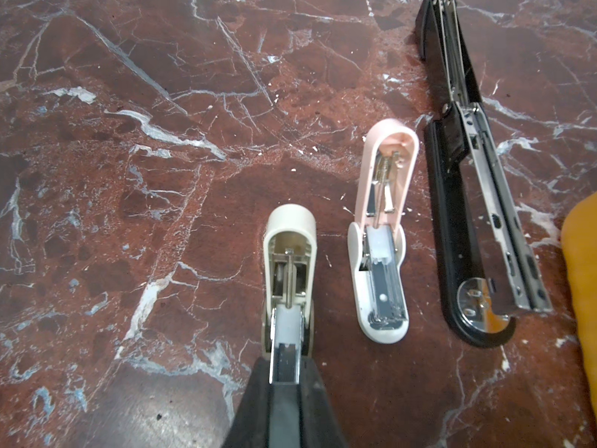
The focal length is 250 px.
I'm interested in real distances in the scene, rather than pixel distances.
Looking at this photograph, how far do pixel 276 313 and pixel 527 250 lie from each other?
136 millimetres

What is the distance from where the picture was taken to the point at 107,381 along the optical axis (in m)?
0.138

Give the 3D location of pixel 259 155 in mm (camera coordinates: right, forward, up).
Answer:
(-33, 202, 51)

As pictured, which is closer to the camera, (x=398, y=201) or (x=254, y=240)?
(x=398, y=201)

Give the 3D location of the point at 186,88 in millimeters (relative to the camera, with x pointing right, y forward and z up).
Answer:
(-106, 230, 119)

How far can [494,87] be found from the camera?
234 mm

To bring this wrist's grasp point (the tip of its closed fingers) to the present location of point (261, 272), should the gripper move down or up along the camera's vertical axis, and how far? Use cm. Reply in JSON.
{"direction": "up", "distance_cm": 2.1}

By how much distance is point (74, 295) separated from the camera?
156mm

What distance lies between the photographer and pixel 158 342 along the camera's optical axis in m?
0.147

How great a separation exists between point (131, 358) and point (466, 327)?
0.639 ft

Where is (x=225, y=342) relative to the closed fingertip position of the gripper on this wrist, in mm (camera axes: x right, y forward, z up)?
(-36, 55, -15)

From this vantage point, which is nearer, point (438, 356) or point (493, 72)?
point (438, 356)

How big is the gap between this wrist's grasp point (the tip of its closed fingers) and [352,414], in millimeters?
72

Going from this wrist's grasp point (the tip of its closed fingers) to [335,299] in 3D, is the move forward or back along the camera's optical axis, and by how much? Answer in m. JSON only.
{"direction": "forward", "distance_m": 0.066}

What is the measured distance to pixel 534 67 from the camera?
0.804 feet

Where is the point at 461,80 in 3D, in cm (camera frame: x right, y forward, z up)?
(12.0, 19.7, 10.0)

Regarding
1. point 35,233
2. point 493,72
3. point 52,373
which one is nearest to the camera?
point 52,373

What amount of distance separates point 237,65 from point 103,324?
0.762 feet

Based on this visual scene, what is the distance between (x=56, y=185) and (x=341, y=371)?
0.804ft

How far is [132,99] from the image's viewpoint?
8.83 inches

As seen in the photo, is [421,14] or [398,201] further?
[421,14]

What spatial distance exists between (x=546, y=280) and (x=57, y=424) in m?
0.299

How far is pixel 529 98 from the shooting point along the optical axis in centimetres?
23.0

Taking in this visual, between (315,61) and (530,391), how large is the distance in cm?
27.5

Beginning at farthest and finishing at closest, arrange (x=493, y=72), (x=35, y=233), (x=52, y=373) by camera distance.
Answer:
1. (x=493, y=72)
2. (x=35, y=233)
3. (x=52, y=373)

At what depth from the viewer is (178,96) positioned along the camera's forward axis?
226 millimetres

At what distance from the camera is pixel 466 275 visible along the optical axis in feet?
0.521
